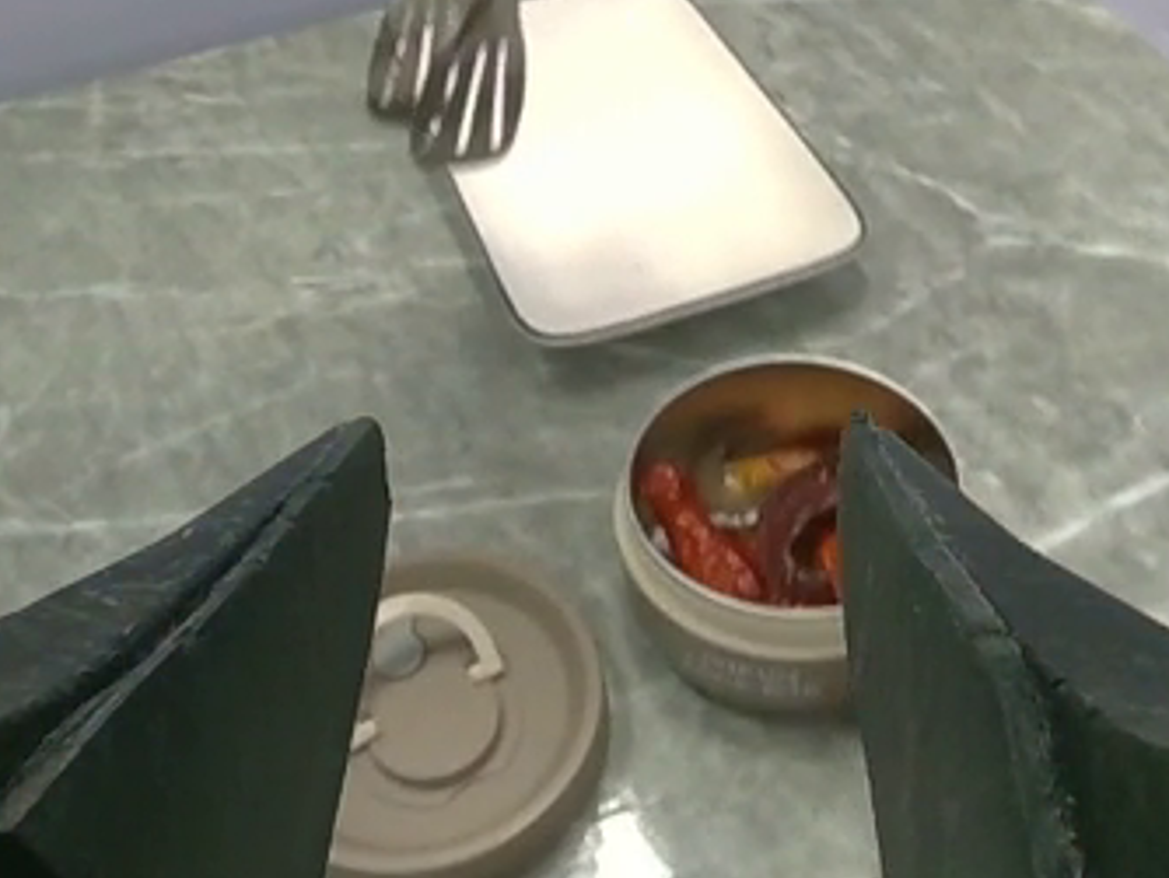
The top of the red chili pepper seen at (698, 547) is 44 millimeters above the work surface.
